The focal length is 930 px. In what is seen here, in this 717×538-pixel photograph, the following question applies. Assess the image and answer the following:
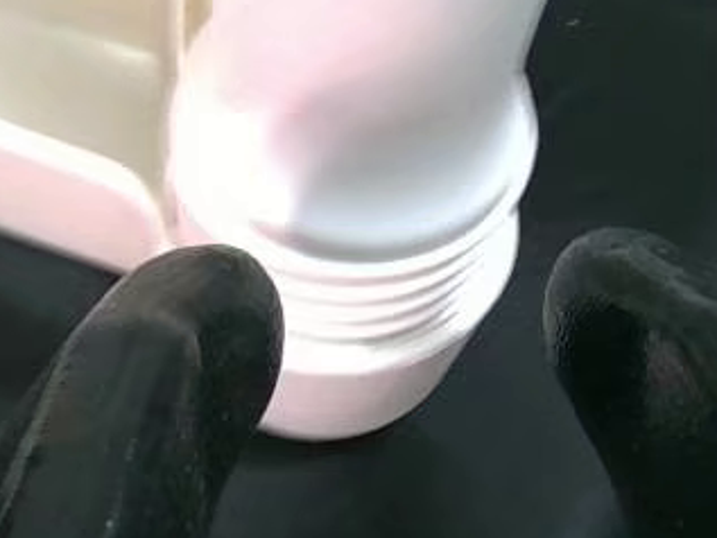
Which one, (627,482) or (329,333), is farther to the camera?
(329,333)

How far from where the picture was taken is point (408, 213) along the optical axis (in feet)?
0.420

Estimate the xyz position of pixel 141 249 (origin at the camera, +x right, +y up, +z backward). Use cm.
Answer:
(-3.5, 0.3, -14.9)

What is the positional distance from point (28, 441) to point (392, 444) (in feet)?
0.283

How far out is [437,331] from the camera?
0.142 meters

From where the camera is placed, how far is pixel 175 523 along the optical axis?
2.59 inches

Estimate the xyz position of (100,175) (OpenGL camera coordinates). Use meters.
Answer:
(-0.040, 0.015, -0.142)

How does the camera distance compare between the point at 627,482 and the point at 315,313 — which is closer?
the point at 627,482

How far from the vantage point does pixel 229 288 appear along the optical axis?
8.9cm

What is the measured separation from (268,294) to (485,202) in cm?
4.9

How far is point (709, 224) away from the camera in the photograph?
18.5 centimetres

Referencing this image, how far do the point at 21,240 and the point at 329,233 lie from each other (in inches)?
2.51

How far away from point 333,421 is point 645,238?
6.8 cm

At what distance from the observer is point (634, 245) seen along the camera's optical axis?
0.300 ft

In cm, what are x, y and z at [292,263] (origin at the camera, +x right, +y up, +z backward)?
(-0.9, 0.1, -12.9)

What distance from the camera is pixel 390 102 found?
11.5 centimetres

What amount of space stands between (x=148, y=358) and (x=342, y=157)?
5.9cm

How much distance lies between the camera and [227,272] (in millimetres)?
91

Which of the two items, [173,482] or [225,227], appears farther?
[225,227]

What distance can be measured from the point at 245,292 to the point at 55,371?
2.4 cm

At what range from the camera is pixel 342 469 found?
5.62 inches
